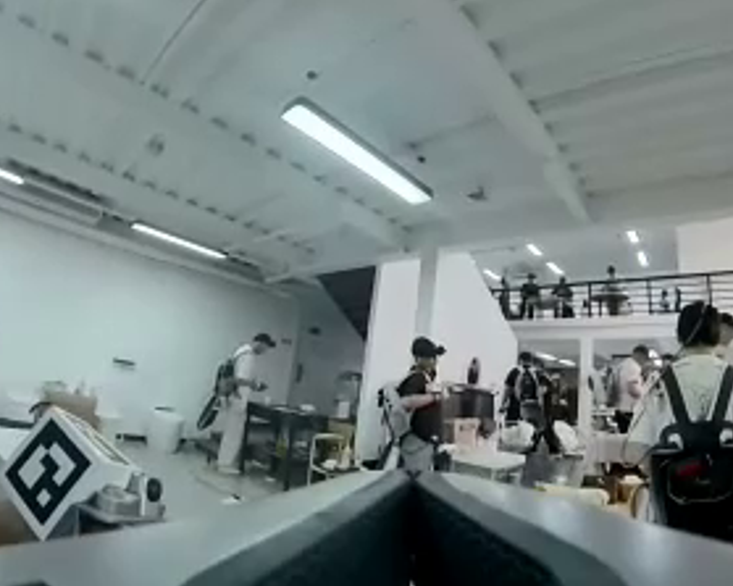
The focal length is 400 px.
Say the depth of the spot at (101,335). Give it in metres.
Approx. 4.36 meters
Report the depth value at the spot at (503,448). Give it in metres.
Approx. 3.16 meters
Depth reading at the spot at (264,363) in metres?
Approx. 5.13 meters
